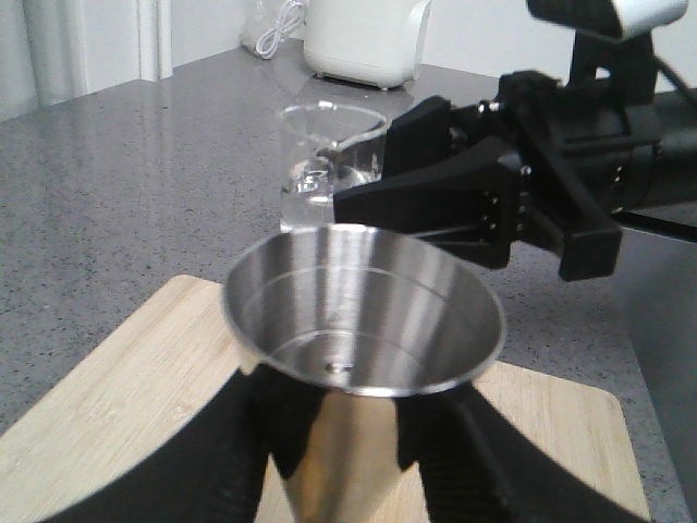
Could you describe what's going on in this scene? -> A black robotic gripper on the right reaches toward a clear glass on a dark grey speckled countertop. In the foreground, a shiny metal cup is held by the black fingers of another gripper above a light wooden board. A white appliance and a coiled white cord sit in the background.
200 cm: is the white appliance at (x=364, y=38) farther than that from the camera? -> no
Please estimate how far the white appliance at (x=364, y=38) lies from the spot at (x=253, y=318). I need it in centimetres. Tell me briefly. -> About 90.2 cm.
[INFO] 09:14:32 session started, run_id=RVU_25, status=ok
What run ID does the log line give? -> The run ID in the log line is RVU_25.
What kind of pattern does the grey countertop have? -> Fine dark speckles
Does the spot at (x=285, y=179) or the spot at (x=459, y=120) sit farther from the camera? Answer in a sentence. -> The spot at (x=459, y=120) is further away.
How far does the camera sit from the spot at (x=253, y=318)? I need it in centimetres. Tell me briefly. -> Approximately 10.3 cm.
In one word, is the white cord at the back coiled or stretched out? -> Coiled
